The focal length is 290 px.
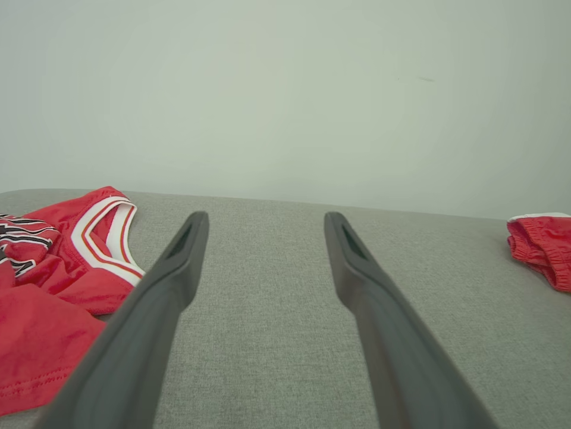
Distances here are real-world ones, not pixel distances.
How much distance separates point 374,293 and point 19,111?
0.540m

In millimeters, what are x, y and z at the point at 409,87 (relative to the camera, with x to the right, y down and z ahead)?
(229, -235, 545)

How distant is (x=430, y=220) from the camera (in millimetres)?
493

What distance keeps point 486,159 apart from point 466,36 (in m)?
0.261

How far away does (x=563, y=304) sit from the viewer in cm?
35.2

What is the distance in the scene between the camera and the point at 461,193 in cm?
68.1

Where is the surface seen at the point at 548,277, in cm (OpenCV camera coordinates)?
(33.4, 8.0, 38.7)

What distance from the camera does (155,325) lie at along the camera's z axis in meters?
0.066

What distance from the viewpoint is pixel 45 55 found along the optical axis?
13.78 inches

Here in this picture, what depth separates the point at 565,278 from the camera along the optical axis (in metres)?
0.364

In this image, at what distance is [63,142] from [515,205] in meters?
0.954

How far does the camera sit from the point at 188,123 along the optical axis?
1.562 ft

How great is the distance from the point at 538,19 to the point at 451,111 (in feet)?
0.681

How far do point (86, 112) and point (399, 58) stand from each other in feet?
1.755

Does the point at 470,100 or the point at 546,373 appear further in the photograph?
the point at 470,100

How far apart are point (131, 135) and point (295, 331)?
0.406m

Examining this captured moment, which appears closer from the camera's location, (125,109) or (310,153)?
(125,109)

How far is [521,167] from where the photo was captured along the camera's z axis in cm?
67.0

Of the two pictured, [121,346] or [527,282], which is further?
[527,282]

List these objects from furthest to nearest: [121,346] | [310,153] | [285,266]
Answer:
[310,153]
[285,266]
[121,346]

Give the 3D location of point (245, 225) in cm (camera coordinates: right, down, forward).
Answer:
(-5.2, 1.4, 37.0)

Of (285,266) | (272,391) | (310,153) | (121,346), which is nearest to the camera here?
(121,346)

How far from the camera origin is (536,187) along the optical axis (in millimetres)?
703
